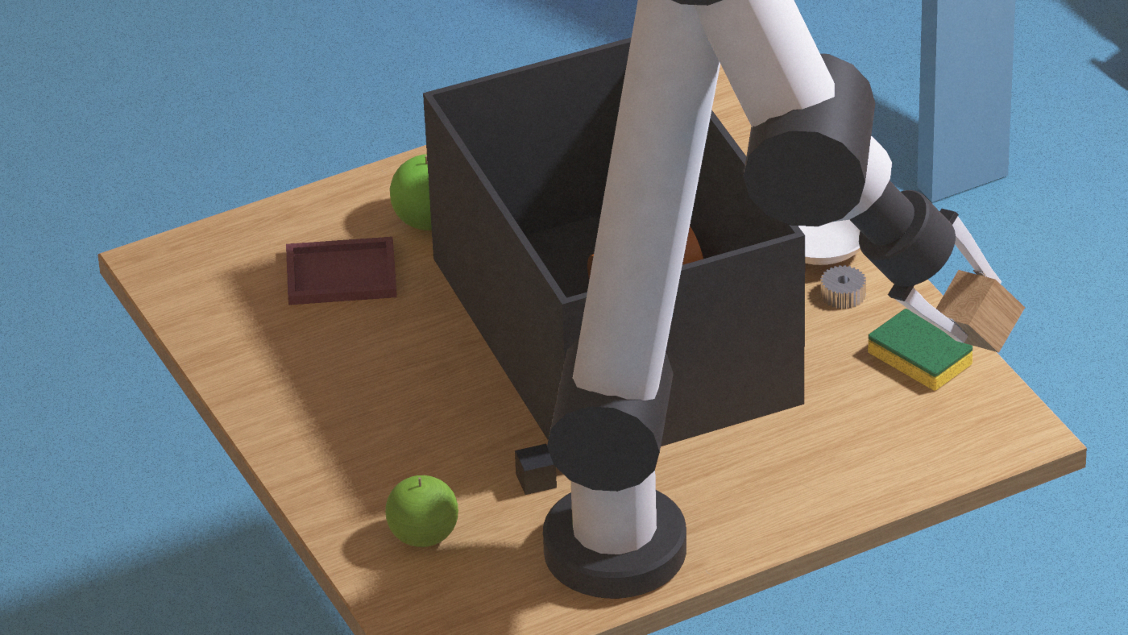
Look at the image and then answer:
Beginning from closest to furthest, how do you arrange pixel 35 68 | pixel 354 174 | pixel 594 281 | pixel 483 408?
pixel 594 281
pixel 483 408
pixel 354 174
pixel 35 68

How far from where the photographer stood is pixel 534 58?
6.262m

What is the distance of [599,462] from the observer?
13.670 feet

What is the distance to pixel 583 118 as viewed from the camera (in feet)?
15.221

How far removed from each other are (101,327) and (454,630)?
169.0 cm

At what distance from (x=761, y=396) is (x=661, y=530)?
233mm

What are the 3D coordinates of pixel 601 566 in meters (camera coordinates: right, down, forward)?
(0.036, 0.241, 4.251)

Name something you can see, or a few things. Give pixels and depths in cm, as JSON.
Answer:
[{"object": "tray", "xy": [341, 271], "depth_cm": 466.8}, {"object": "sponge", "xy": [919, 350], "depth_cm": 450.3}]

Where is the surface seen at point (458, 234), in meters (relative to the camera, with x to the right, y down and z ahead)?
(-0.110, -0.087, 4.563)

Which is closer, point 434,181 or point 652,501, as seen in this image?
point 652,501

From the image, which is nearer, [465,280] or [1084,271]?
[465,280]

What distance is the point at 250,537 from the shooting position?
549.5 centimetres

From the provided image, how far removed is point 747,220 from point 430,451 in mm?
399

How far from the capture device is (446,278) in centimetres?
465.4

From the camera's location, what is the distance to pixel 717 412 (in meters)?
4.440

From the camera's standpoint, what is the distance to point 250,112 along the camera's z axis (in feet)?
20.287

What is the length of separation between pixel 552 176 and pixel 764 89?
852 mm

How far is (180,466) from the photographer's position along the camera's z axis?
5.603 m
